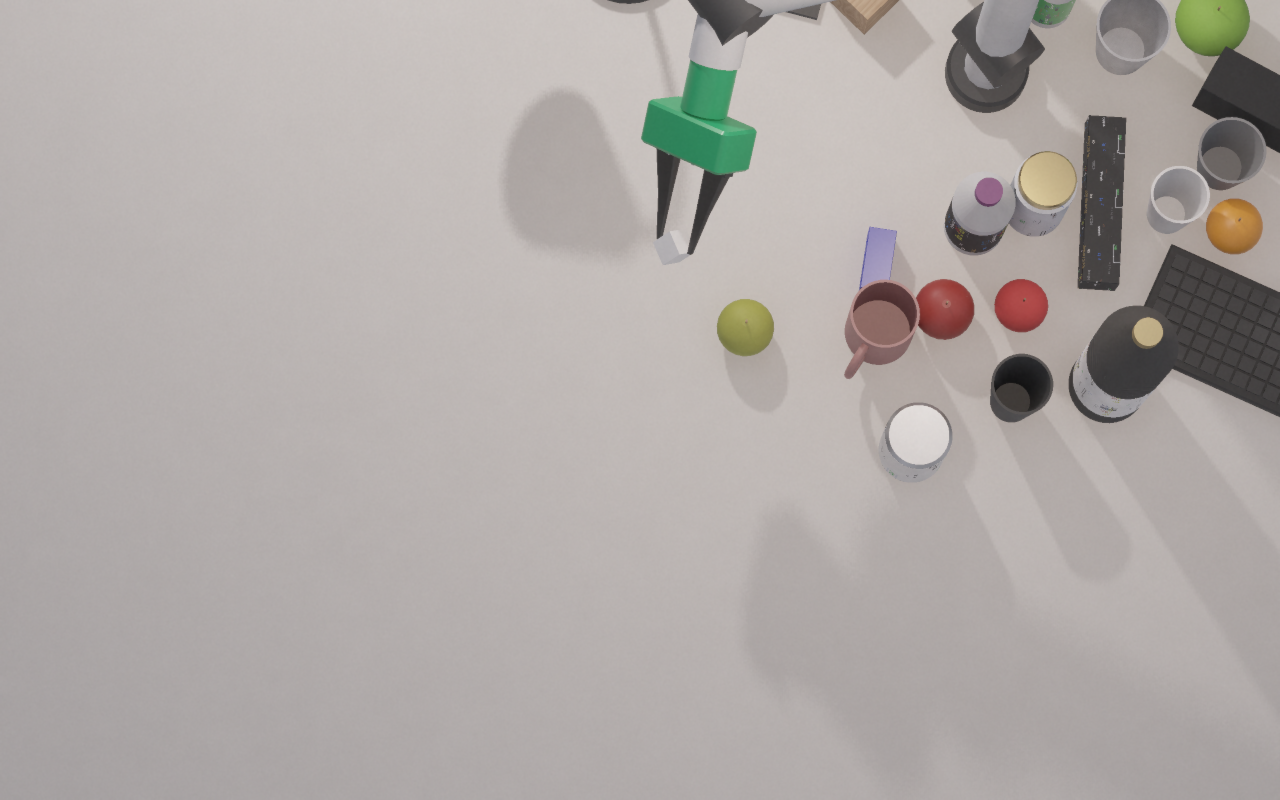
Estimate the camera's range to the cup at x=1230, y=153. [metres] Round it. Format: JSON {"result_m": 3.8}
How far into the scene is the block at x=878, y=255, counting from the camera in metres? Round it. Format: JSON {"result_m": 3.8}
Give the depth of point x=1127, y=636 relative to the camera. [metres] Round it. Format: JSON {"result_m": 3.7}
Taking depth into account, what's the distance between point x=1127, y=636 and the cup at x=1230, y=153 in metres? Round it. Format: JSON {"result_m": 0.6}
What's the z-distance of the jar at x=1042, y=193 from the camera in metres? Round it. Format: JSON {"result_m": 3.7}
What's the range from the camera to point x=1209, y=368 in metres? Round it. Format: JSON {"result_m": 3.8}
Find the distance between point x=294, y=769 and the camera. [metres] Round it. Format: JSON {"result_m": 3.7}
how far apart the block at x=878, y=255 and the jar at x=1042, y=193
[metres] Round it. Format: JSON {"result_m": 0.2}
